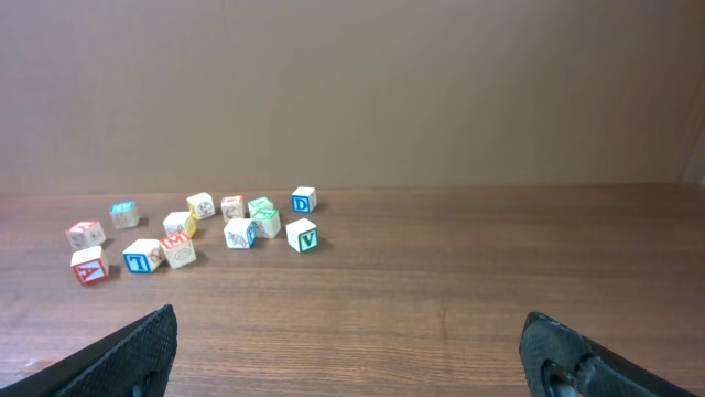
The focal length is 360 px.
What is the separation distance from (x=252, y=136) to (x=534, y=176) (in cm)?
48.4

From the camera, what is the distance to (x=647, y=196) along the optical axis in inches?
21.57

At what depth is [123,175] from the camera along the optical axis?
25.68 inches

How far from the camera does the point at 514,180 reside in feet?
2.00

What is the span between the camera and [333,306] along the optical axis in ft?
1.21

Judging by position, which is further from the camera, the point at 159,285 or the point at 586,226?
the point at 586,226

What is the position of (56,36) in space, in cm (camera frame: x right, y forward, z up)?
(-45.4, 55.0, 24.9)

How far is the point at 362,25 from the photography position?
1.705 feet

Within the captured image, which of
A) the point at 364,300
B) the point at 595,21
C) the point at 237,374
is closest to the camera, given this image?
the point at 237,374

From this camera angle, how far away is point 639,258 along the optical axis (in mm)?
411

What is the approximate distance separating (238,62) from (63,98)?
0.31m

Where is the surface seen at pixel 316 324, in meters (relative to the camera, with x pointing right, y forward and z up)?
(-0.031, 0.346, -0.123)

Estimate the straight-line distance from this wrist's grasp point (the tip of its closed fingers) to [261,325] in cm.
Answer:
28.2

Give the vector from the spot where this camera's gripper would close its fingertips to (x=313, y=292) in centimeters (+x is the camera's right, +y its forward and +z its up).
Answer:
(-3.8, 29.4, -6.9)

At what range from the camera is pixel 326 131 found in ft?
1.95

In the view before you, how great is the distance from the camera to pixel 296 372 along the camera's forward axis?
29.8 centimetres

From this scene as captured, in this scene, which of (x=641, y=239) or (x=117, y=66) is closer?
(x=641, y=239)

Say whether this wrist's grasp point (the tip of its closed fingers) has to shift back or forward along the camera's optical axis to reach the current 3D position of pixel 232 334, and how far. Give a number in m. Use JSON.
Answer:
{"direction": "forward", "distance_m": 0.245}

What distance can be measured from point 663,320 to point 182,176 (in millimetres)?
690

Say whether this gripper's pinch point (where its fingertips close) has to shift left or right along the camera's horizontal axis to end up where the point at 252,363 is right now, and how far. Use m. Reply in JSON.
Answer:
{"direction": "left", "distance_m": 0.083}

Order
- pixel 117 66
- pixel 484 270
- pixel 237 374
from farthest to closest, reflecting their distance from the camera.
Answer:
1. pixel 117 66
2. pixel 484 270
3. pixel 237 374

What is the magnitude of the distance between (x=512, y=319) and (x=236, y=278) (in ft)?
0.98

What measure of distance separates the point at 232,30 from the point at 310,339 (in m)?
0.45

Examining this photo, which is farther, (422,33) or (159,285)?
(422,33)

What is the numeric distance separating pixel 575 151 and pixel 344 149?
14.94 inches

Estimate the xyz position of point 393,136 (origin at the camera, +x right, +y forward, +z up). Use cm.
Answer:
(7.4, 59.0, 10.1)

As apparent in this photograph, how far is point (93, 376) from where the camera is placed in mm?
65
